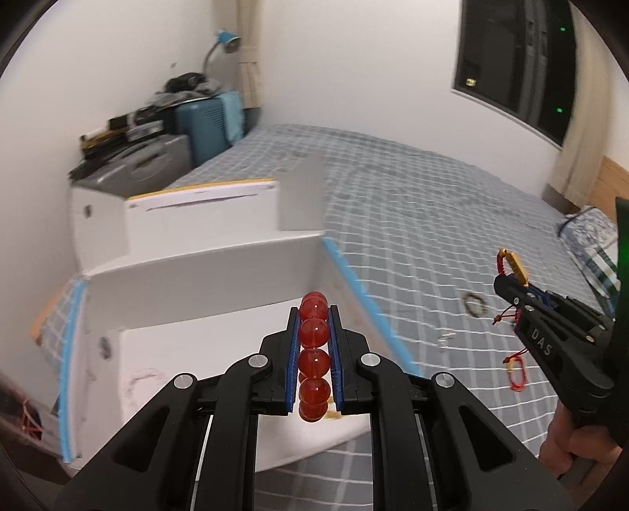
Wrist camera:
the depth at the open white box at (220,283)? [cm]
Looks like 30.1 centimeters.
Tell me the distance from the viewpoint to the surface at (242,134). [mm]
About 1069 millimeters from the camera.
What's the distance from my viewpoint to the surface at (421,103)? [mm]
I'd say 905 millimeters.
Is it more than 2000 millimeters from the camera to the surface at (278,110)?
no
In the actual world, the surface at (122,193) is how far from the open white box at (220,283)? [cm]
About 54.2 centimeters.
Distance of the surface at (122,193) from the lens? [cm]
The surface at (122,193) sits about 52.9 centimeters away.
